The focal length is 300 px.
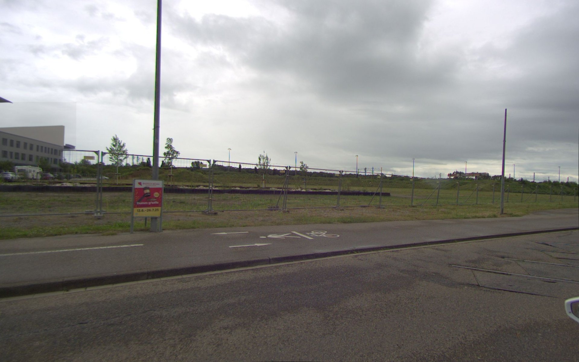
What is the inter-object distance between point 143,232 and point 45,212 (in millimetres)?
6061

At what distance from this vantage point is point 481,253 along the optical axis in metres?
6.71

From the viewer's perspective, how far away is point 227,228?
8176 mm

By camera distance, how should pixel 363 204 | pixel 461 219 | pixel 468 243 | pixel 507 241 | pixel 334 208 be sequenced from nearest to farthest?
1. pixel 468 243
2. pixel 507 241
3. pixel 461 219
4. pixel 334 208
5. pixel 363 204

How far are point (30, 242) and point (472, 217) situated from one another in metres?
15.2

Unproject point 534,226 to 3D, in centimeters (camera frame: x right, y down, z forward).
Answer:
(910, 154, 1111)

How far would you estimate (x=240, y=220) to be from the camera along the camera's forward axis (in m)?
9.72

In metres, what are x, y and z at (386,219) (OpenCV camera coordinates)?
(3.59, 1.34, 11.31)

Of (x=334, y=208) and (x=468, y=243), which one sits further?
(x=334, y=208)

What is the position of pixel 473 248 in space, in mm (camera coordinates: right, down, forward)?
(4392, 1508, 7165)

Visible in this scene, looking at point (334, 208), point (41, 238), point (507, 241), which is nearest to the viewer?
point (41, 238)

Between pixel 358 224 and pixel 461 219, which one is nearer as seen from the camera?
pixel 358 224

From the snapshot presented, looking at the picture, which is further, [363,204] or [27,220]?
[363,204]

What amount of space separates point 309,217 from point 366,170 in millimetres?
7237

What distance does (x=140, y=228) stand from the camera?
7522 mm

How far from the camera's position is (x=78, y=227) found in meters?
7.34

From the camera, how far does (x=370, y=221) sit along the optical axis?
34.9ft

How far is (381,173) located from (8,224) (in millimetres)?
16062

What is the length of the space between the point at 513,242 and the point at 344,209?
769 cm

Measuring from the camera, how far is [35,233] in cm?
667

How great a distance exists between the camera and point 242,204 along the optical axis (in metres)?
16.5

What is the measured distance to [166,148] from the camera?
35329 millimetres

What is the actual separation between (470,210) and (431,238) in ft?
35.1
